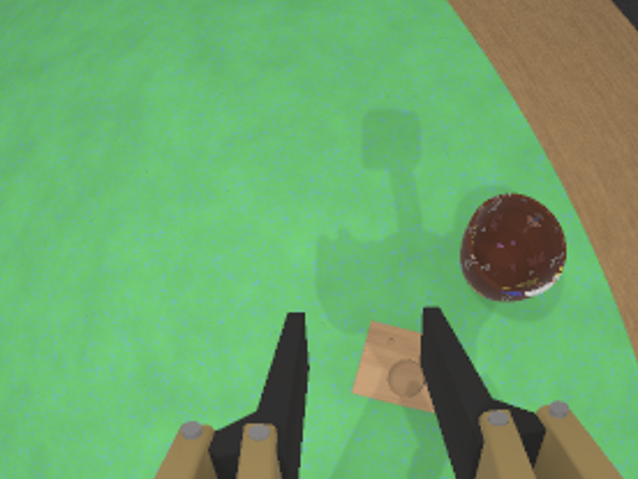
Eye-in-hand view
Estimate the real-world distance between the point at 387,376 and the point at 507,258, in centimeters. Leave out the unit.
12.7

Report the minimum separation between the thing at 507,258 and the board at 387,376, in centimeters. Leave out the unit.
3.6

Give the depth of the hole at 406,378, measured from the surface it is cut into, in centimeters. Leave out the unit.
0.8

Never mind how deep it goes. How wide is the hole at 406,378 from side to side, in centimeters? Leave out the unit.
2.6

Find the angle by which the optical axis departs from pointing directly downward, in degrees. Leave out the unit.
20

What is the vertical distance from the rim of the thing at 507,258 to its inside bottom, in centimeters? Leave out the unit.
5.8

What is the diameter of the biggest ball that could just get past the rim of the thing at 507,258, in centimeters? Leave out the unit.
6.3

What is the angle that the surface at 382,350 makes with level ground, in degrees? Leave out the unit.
3

